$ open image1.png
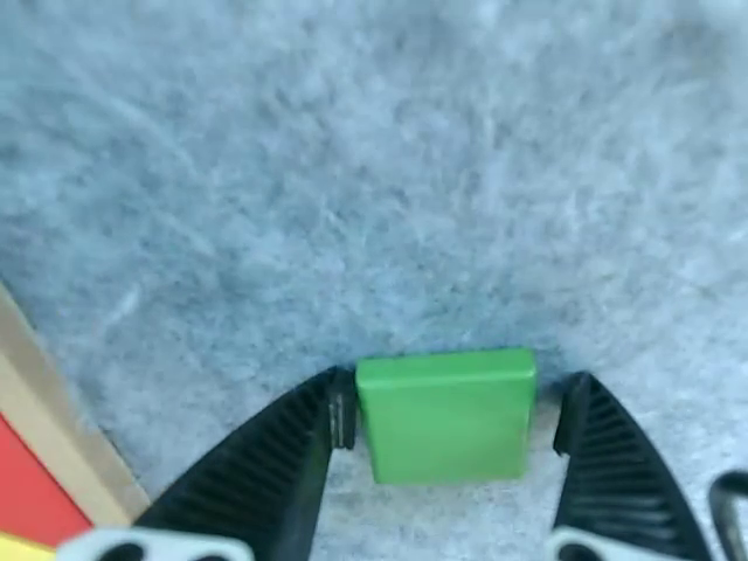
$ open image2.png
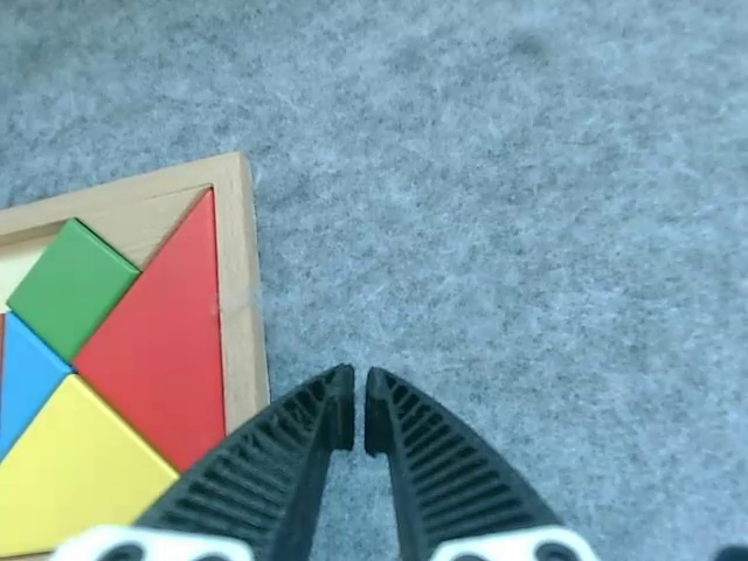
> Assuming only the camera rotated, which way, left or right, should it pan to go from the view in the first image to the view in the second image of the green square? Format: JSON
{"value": "right"}
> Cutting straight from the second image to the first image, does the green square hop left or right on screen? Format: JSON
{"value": "right"}
